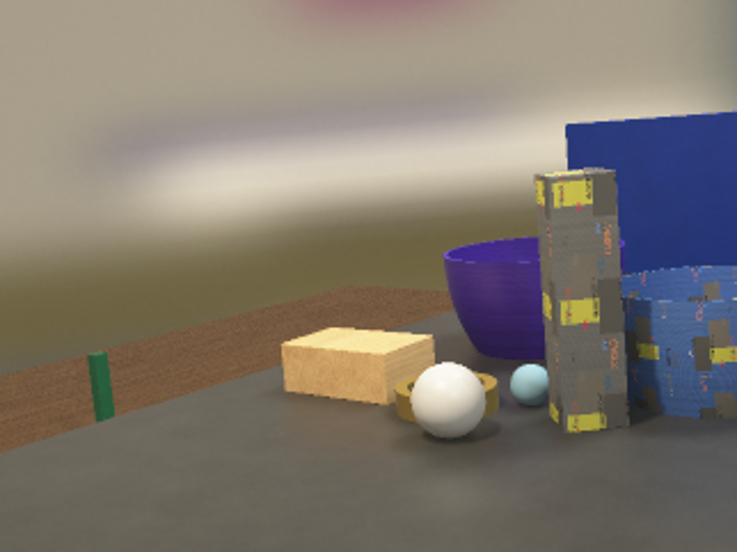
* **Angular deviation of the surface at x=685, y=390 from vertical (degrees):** 11
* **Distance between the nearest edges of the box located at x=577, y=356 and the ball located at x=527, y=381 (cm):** 1.9
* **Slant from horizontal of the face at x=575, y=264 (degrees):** 90
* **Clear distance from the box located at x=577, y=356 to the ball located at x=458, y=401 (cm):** 6.4
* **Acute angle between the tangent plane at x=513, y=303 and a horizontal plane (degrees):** 79
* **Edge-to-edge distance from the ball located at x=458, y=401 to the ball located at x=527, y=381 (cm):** 6.2
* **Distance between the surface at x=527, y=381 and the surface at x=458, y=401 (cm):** 11.6
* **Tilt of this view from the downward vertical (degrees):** 81
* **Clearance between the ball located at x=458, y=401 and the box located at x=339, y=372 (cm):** 9.6
